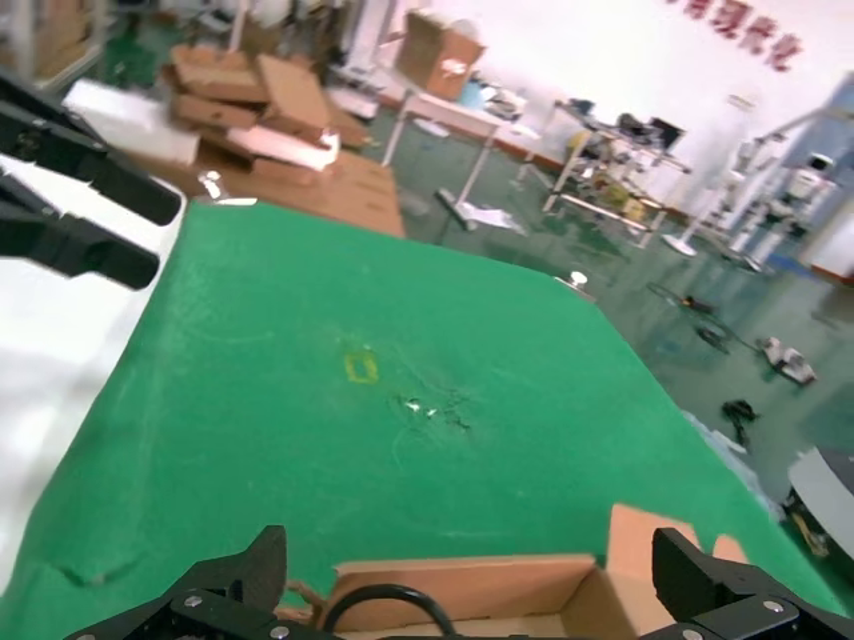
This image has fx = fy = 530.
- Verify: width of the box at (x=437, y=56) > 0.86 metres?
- No
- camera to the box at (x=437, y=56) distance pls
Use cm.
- Approximately 250.8 centimetres
